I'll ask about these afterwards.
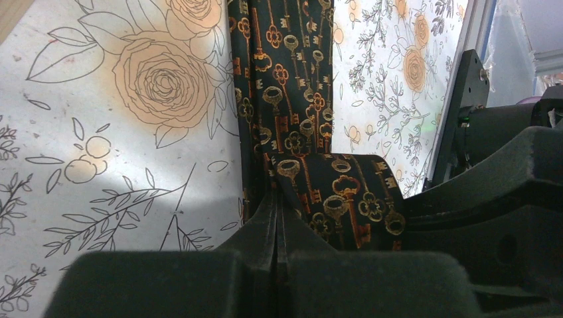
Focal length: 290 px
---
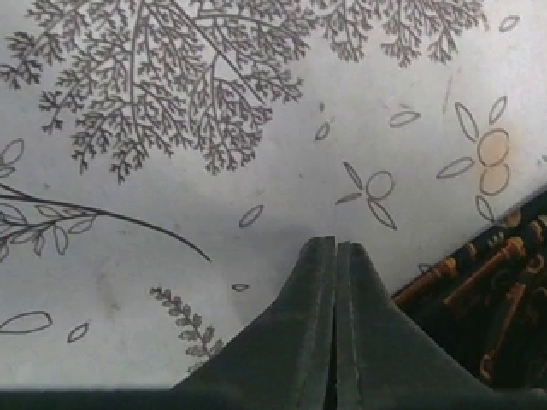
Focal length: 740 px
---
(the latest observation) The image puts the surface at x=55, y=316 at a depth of 13.3 cm.
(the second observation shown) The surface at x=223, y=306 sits 14.8 cm from the camera.
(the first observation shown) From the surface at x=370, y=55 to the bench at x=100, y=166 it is 19.1 cm.
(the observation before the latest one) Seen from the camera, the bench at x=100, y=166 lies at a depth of 10.7 cm.
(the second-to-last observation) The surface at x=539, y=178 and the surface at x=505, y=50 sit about 45.4 cm from each other.
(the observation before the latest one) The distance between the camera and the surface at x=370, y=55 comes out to 21.4 cm.
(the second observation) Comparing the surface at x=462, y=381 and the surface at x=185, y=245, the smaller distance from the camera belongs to the surface at x=462, y=381.
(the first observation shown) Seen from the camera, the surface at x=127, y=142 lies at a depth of 11.3 cm.
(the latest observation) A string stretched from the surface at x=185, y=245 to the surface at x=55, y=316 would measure 2.5 cm.
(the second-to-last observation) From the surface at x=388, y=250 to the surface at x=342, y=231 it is 2.2 cm.
